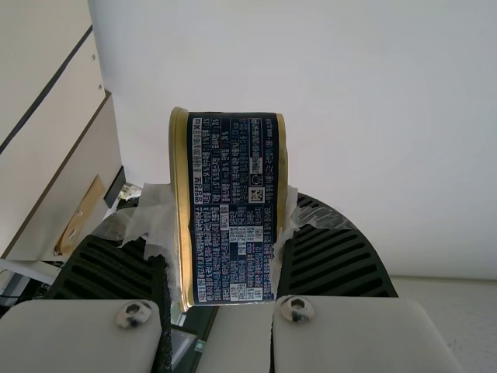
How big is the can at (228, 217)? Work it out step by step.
Actual span ≈ 7.5 cm
Edges: (228, 113), (228, 304)
Apparent span = 304 - 113 = 191 px
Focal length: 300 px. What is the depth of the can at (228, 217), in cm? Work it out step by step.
Distance = focal length · actual span / apparent span = 300 · 7.5 / 191 = 11.8 cm
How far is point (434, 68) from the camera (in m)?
0.552
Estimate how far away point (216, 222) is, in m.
0.115
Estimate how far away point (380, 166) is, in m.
0.787
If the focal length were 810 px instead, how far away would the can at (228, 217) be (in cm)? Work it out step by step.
Distance = focal length · actual span / apparent span = 810 · 7.5 / 191 = 31.8 cm
